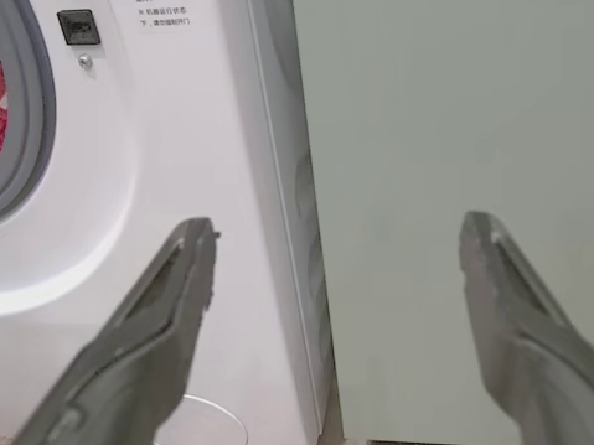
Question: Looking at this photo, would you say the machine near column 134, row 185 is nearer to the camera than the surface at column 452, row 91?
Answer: No

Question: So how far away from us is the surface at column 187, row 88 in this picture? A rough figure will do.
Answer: 36 centimeters

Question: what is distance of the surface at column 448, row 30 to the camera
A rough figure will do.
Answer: 32 centimeters

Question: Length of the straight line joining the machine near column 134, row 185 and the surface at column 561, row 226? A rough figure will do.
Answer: 29 centimeters

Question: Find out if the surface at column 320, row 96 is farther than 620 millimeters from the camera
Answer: No

